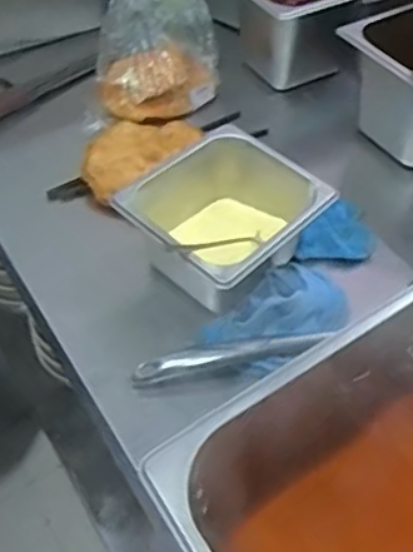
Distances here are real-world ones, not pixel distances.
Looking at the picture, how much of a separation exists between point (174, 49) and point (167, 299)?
37.1cm

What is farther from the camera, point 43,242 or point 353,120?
point 353,120

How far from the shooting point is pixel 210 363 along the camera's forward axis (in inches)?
27.41

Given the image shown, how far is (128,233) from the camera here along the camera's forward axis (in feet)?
2.749

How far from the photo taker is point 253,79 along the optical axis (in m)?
1.048

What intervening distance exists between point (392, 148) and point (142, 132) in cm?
32.3

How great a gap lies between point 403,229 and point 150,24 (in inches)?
17.50

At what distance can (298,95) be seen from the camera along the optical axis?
1.006 m

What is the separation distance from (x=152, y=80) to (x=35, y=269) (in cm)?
29.6

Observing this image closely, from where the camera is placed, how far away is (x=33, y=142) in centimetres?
94.1

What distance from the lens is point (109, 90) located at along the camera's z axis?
946 millimetres

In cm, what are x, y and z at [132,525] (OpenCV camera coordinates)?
(-11.7, 39.8, 128.0)

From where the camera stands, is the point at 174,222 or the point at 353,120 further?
the point at 353,120

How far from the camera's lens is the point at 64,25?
1.055 m

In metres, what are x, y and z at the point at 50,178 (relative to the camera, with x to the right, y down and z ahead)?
(-0.187, -0.121, 0.873)

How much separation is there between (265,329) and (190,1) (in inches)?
19.91

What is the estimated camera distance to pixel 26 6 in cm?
100.9

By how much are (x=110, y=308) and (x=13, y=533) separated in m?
0.812

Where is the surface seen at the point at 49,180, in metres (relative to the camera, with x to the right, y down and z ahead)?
(-0.188, -0.117, 0.871)

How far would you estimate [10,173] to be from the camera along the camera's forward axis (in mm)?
898
